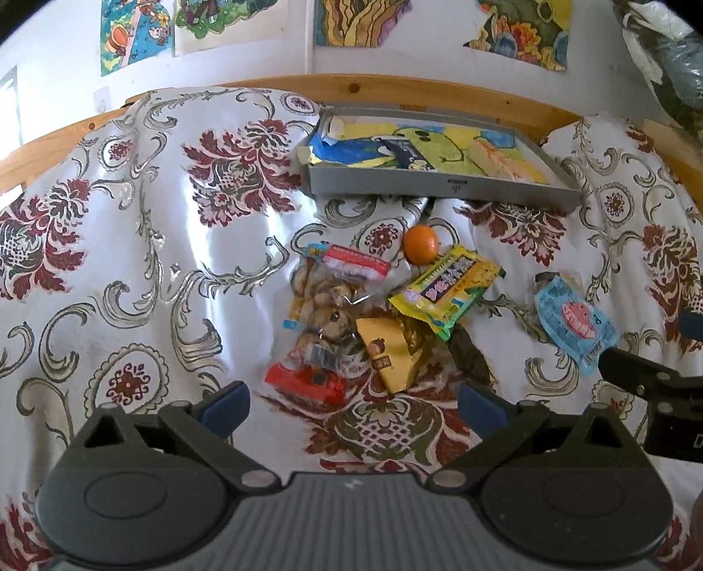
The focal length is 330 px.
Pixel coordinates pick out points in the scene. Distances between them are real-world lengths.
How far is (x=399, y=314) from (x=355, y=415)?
90 millimetres

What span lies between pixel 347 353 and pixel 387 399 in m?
0.05

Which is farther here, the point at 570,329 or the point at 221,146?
the point at 221,146

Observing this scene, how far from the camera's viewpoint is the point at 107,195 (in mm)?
278

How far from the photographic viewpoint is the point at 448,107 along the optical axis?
0.49 metres

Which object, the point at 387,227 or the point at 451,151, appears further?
the point at 451,151

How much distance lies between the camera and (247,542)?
0.133 feet

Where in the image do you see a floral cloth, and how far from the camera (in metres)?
[154, 264], 0.253 metres

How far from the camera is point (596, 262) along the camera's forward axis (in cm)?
29.5

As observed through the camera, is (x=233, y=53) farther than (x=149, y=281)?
Yes

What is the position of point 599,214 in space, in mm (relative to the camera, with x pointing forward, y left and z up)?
(325, -320, 119)

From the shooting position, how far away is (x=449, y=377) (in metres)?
0.23

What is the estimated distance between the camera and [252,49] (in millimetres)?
478

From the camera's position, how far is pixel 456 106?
48.6cm

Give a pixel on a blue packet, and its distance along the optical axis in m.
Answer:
[576,323], 0.242 m

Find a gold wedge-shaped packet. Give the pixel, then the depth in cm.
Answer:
[389, 354], 23.6 cm

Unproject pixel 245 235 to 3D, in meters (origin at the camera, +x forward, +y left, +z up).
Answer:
(0.302, 0.106, 0.068)

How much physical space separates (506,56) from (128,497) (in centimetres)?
75.8

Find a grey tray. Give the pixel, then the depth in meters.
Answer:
(440, 187), 0.342 meters

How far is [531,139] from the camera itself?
498mm

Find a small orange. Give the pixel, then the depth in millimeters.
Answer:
(421, 244), 284 millimeters

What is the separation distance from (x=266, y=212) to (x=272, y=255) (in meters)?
0.06

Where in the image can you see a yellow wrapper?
(448, 290)
